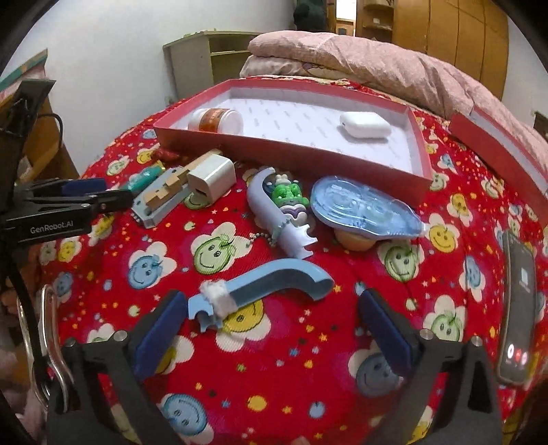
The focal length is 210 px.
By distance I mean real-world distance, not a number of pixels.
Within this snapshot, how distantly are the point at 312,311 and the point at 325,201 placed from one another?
6.8 cm

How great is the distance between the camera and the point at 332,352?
0.095m

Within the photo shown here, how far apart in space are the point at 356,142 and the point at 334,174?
0.078m

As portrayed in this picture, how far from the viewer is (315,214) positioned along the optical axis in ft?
0.426

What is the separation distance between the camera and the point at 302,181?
0.161 m

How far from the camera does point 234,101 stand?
284 mm

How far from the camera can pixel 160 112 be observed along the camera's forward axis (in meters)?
0.296

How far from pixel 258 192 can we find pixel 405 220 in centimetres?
9.9

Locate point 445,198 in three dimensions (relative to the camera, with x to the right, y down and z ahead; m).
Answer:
(0.163, -0.030, 0.150)

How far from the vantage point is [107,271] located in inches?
4.97

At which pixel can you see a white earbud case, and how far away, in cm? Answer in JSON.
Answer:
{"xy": [364, 125], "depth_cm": 19.1}

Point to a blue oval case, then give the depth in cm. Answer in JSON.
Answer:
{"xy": [362, 209], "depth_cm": 12.4}

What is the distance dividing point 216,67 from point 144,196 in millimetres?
1502

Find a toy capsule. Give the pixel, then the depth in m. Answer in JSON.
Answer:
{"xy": [283, 206], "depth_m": 0.133}

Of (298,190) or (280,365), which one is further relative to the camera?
(298,190)

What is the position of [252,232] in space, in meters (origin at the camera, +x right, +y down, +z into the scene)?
(-0.014, 0.001, 0.139)

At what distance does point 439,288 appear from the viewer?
0.106 metres

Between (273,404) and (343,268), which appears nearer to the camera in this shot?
(273,404)

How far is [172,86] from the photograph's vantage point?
3.729ft

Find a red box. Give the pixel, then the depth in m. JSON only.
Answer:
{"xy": [308, 150], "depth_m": 0.143}

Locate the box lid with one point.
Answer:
(496, 150)

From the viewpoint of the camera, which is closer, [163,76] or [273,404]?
[273,404]

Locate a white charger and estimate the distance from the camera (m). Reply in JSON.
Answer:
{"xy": [210, 179], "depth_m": 0.142}
